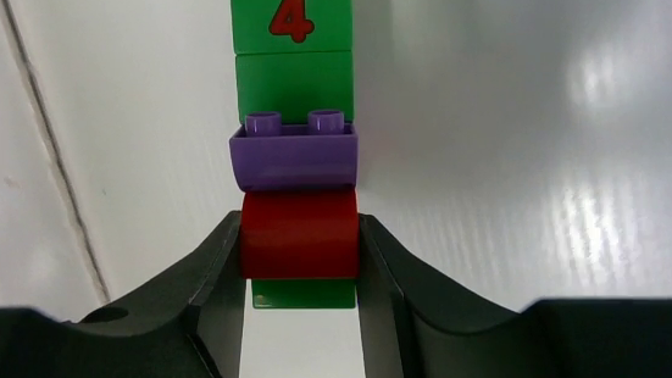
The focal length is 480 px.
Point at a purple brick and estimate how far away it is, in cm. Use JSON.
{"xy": [293, 159], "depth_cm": 12.2}
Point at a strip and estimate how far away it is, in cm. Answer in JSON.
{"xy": [290, 14], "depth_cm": 12.3}
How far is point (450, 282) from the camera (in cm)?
9.2
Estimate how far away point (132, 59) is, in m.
0.233
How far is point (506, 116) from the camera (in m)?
0.171
